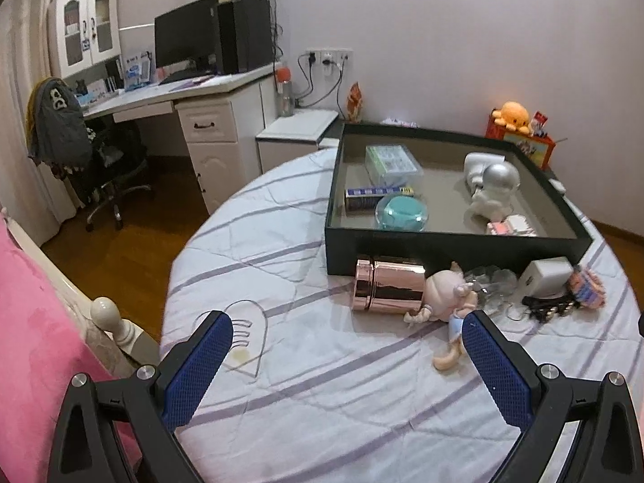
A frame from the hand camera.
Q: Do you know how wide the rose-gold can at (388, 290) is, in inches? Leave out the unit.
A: 1.4
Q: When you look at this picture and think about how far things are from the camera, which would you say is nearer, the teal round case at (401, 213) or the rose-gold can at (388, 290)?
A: rose-gold can
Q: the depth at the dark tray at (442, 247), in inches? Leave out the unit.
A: 8.5
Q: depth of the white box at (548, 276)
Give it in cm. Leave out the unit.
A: 19.7
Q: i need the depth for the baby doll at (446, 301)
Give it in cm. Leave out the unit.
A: 19.2
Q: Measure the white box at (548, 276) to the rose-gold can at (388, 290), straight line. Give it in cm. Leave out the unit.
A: 15.1
